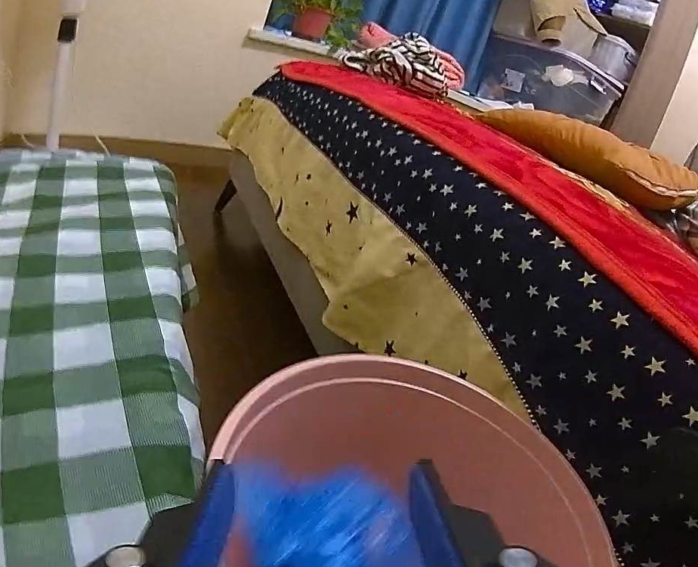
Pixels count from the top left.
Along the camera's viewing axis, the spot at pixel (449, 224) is 413 millimeters out.
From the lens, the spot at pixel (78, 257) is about 278 millimeters away.
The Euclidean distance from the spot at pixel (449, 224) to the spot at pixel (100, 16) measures 1294 millimeters.
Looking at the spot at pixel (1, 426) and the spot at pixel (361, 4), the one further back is the spot at pixel (361, 4).
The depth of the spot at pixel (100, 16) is 1077 millimeters.
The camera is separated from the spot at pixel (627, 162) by 699 millimeters.
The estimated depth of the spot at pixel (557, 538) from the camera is 261 millimeters.
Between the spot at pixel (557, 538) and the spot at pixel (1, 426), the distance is 336 millimeters.
